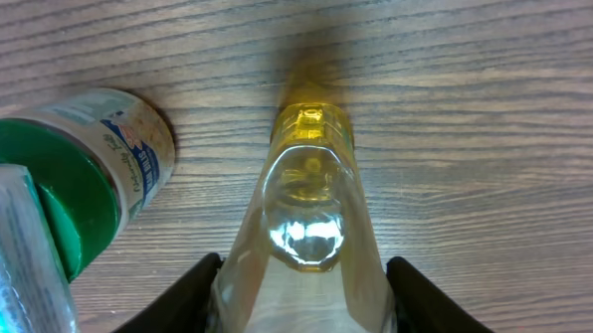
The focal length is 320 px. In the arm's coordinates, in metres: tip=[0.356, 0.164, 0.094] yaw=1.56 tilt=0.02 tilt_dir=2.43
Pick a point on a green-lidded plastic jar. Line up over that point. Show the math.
Green-lidded plastic jar: pixel (91, 141)
Going straight down, the gripper lands at: (312, 145)
Offset right in the image ~ -0.087 m
Offset up in the image ~ 0.024 m
Image right, in the arm's axes = (cos(yaw), sin(yaw)) = (cos(1.56), sin(1.56)) = (0.011, 1.000)
Image up, in the arm's axes = (-sin(yaw), cos(yaw)) = (-1.000, 0.011)
Move = offset right * image right + offset up * image up = -0.087 * (0.011, 1.000) + 0.024 * (-1.000, 0.011) = (-0.025, -0.087) m
Target = tip + move = (0.356, 0.164) + (-0.025, -0.087) = (0.331, 0.077) m
Length of the move = sqrt((-0.025)**2 + (-0.087)**2) = 0.091 m
Lined up already (within 0.02 m)? 0.091 >= 0.02, so no
